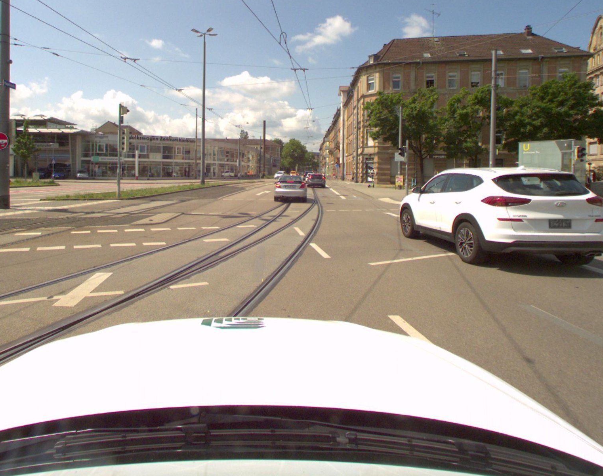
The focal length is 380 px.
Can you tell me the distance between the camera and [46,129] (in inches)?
1908

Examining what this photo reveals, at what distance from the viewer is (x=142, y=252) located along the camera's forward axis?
686cm

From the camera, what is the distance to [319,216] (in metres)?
13.9

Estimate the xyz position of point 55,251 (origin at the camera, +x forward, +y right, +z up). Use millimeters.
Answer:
(6520, -4537, -300)

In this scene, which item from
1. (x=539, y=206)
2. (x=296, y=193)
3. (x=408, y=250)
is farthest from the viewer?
(x=296, y=193)

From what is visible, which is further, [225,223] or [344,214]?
[344,214]

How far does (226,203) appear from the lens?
1714 cm

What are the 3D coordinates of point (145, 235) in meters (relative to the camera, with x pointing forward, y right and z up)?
(8.62, -3.66, 0.02)

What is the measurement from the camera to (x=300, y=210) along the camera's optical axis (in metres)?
15.1

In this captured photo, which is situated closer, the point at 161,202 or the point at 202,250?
the point at 202,250

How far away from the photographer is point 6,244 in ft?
22.6

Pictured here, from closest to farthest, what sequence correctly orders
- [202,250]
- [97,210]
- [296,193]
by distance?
[202,250], [97,210], [296,193]

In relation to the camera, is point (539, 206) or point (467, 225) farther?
point (467, 225)

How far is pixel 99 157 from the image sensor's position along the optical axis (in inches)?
2180

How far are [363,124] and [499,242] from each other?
4775 cm

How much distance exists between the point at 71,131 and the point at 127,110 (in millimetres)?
42233

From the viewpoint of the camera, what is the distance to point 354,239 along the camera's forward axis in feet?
29.6

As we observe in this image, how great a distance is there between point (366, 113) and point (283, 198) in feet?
113

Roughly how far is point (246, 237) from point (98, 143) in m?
57.5

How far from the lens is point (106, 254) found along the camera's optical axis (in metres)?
6.61

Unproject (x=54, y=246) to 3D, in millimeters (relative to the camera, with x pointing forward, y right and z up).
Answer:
(6882, -4825, -233)

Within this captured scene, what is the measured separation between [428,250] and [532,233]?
6.32 feet

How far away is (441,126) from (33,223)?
41002 millimetres
